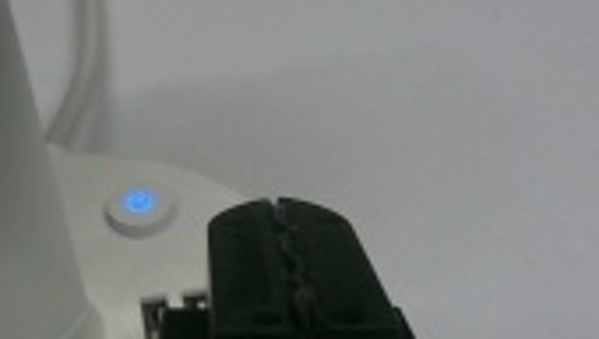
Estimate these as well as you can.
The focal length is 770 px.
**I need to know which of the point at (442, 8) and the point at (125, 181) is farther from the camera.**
point at (442, 8)

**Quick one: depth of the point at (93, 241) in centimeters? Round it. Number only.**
17

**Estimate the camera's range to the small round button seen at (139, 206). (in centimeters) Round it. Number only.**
17

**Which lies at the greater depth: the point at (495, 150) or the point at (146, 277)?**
point at (495, 150)

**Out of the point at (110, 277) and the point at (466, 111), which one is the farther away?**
point at (466, 111)

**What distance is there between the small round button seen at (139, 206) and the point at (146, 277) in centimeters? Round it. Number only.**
2

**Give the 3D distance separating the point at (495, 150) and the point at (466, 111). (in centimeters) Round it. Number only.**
2

